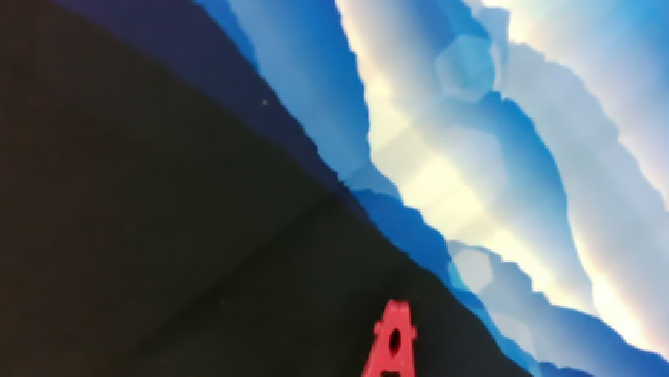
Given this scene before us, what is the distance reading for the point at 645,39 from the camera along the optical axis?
276 mm

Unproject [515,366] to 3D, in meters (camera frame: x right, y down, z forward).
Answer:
(0.077, 0.076, 0.288)

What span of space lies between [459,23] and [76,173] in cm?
16.5

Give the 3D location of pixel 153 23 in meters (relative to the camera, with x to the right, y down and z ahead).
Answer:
(-0.071, -0.064, 0.283)

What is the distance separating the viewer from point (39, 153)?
0.289 m

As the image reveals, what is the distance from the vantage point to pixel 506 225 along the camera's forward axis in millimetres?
284

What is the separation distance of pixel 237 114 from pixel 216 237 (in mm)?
51

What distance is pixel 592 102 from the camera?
0.914 ft

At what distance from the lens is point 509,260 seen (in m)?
0.285

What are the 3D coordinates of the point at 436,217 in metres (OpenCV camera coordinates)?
(0.042, 0.012, 0.285)

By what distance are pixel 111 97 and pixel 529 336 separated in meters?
0.197

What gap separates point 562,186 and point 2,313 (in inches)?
9.30

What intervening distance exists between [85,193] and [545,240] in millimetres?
189

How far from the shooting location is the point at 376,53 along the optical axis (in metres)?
0.281

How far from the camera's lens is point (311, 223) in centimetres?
28.7

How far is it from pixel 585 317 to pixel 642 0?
13.1cm

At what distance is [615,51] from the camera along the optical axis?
0.908 ft

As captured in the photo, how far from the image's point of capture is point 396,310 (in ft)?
0.922
